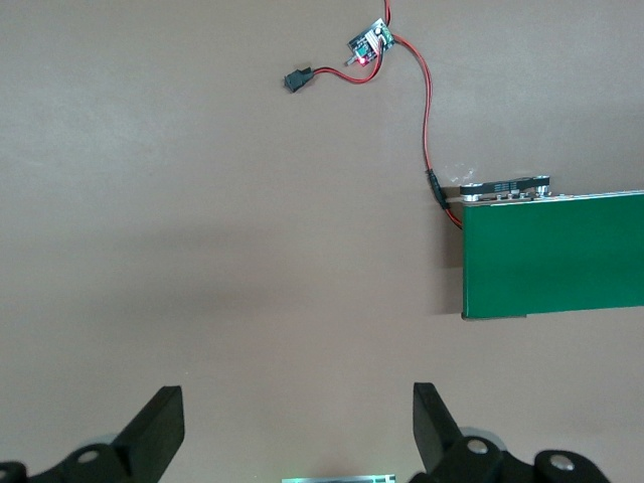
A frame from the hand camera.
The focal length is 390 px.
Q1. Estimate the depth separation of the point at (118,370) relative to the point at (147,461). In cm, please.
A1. roughly 49.8 cm

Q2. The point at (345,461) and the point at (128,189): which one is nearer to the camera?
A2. the point at (128,189)

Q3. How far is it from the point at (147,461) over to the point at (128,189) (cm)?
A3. roughly 50.7 cm

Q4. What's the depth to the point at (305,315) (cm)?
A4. roughly 59.0 cm

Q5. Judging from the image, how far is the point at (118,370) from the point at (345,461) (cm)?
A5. roughly 40.1 cm

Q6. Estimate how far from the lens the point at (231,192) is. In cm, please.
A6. roughly 54.9 cm

